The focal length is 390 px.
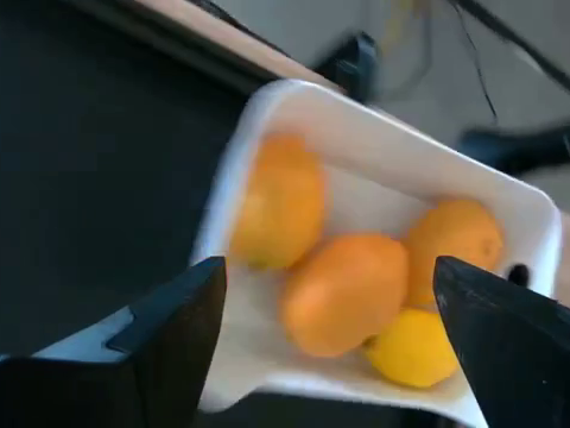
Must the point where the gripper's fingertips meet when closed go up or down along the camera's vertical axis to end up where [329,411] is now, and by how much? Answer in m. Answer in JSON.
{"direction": "down", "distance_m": 0.114}

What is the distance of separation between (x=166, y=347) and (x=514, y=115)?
1.72m

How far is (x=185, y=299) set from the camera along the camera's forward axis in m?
0.08

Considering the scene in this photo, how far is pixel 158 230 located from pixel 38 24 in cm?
12.5

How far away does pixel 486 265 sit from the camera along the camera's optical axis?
232 millimetres

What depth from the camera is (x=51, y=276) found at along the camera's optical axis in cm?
20.6

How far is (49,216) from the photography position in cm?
20.7

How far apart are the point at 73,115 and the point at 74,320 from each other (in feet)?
0.36

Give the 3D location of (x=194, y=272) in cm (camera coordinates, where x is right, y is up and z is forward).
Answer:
(-2.2, -1.4, 9.4)

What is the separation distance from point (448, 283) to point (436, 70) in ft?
4.67

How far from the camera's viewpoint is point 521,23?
1488 millimetres

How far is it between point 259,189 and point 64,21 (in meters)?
0.14

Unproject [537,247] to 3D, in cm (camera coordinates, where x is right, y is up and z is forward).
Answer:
(15.8, -2.1, 23.2)

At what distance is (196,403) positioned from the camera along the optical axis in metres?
0.09

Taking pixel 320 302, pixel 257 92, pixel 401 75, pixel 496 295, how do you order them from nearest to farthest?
pixel 496 295 < pixel 320 302 < pixel 257 92 < pixel 401 75

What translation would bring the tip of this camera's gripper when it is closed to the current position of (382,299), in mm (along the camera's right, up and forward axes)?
(36, -26, 92)

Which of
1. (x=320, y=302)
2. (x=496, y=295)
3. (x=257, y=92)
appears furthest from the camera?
(x=257, y=92)

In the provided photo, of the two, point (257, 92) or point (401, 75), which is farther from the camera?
point (401, 75)

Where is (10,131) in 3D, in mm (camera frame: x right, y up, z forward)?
(-140, 42, 202)

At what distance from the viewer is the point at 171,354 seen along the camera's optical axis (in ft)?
0.24

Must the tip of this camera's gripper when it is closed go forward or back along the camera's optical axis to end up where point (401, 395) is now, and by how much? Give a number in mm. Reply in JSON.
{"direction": "forward", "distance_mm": 99}

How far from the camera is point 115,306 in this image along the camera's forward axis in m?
0.21

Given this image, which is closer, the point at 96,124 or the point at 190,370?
the point at 190,370

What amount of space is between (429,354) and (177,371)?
0.602ft

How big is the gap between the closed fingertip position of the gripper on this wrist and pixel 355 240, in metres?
0.09

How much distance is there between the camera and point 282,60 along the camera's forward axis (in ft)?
0.81

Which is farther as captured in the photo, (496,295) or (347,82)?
(347,82)
